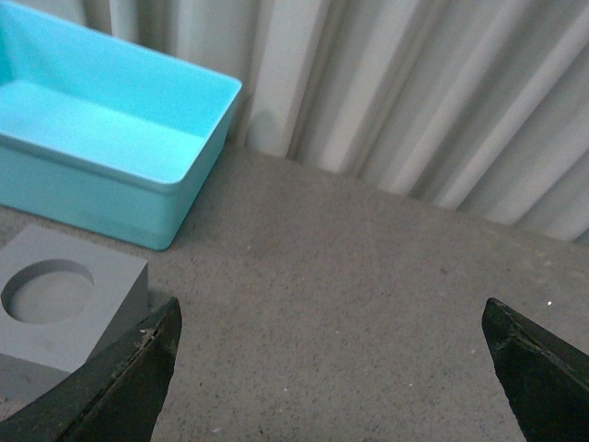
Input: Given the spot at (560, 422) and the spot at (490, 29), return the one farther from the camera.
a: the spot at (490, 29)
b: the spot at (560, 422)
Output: a
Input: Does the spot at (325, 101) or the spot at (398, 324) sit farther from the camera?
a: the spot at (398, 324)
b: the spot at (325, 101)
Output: b
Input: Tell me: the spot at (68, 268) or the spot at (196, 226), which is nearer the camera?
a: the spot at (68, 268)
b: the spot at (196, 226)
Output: a
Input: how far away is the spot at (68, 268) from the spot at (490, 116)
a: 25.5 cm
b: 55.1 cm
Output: b
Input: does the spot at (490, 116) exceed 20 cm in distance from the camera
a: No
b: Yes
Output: b
